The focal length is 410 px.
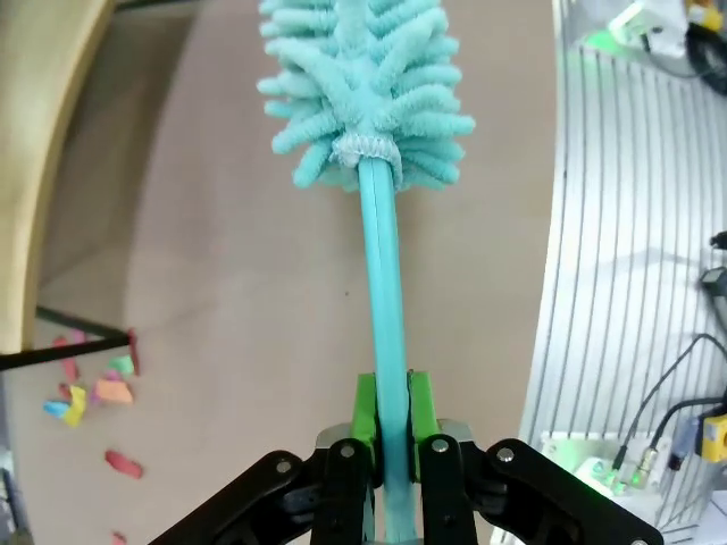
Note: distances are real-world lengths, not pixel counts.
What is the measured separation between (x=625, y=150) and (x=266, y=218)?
51.9 cm

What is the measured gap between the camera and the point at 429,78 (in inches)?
4.50

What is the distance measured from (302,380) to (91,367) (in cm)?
24.1

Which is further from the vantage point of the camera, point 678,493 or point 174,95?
point 678,493

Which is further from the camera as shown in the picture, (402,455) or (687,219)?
(687,219)

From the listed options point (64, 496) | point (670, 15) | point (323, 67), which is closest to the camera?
point (323, 67)

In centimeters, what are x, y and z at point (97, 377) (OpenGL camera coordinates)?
(-29.4, -10.6, -37.0)

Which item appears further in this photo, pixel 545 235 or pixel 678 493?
pixel 678 493

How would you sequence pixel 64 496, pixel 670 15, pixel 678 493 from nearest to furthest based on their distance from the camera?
pixel 64 496 < pixel 670 15 < pixel 678 493

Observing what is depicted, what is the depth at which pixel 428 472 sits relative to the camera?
3.60 inches

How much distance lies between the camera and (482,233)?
369 mm

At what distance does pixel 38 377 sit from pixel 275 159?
38.8cm

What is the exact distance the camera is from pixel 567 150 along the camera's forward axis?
20.34 inches

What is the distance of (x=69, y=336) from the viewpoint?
37.3cm

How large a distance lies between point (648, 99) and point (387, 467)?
2.279 ft

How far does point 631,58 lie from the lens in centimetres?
50.9

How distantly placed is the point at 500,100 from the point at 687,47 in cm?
53.2

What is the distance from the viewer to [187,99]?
0.38 meters

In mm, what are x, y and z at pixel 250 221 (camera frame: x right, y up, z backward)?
(-110, 54, -372)

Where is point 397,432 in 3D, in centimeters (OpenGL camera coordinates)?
(0.9, -4.6, -11.7)

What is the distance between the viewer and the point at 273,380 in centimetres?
36.8

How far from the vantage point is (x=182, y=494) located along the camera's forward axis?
365 mm

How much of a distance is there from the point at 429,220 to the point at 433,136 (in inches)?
9.93
